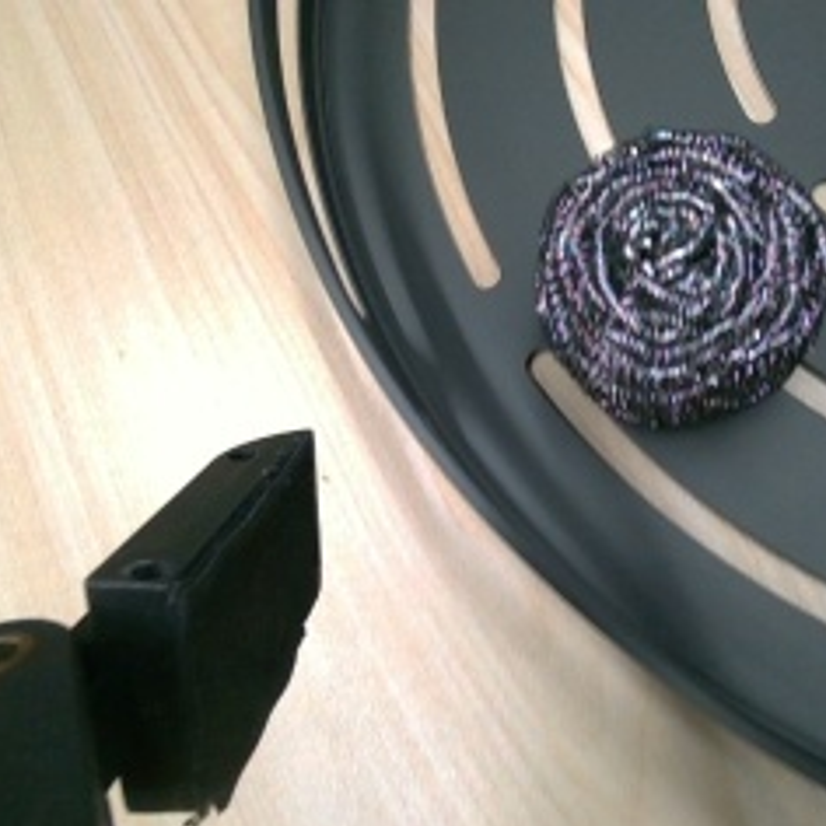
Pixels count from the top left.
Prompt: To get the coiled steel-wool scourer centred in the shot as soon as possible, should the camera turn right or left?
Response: right

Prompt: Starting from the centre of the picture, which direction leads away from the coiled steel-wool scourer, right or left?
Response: left

